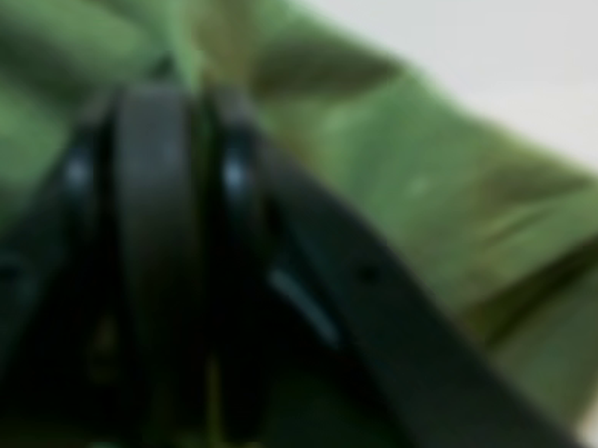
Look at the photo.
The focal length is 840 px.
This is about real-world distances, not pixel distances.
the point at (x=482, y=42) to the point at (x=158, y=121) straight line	14.5 centimetres.
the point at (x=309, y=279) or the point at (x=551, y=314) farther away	The point at (x=551, y=314).
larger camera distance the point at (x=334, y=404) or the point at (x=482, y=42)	The point at (x=482, y=42).
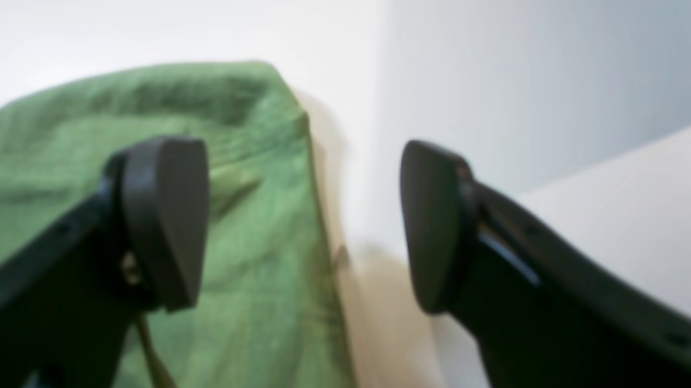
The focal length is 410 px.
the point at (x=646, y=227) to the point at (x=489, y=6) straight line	10.7 centimetres.
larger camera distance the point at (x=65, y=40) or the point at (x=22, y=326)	The point at (x=65, y=40).
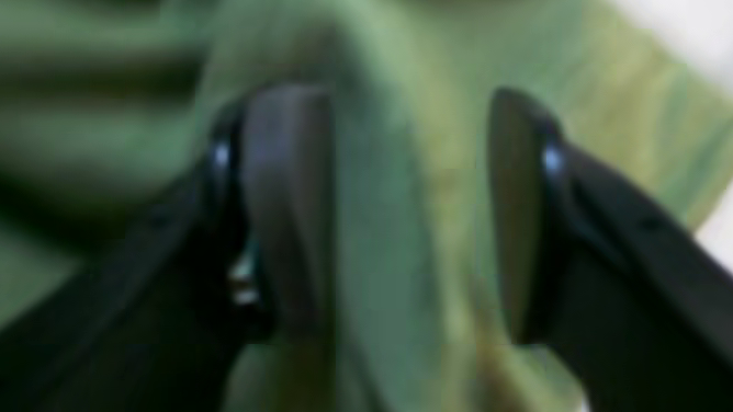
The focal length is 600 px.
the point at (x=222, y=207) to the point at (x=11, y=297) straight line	8.7 centimetres.
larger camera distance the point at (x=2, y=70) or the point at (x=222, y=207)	The point at (x=2, y=70).
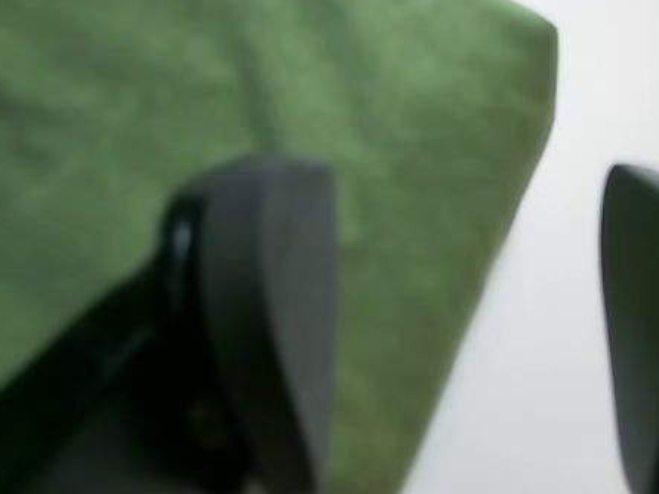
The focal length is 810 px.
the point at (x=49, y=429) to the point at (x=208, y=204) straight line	2.7 centimetres.
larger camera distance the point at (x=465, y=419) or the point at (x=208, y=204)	The point at (x=465, y=419).
